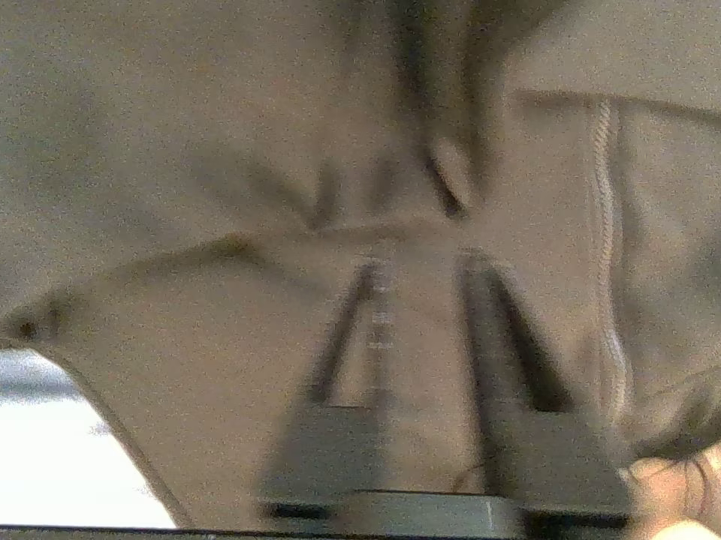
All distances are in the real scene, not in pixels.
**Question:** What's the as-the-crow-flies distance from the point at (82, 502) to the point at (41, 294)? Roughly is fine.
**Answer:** I'd say 8 cm.

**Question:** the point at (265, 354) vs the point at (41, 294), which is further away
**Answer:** My answer is the point at (265, 354).

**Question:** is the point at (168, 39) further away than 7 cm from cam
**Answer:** yes

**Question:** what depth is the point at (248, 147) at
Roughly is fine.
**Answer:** Roughly 18 cm from the viewpoint.

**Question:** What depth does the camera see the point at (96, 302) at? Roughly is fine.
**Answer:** Somewhere near 17 cm.

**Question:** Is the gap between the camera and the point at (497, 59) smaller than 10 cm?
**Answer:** no

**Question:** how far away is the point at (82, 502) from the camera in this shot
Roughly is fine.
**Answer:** 18 cm, roughly.

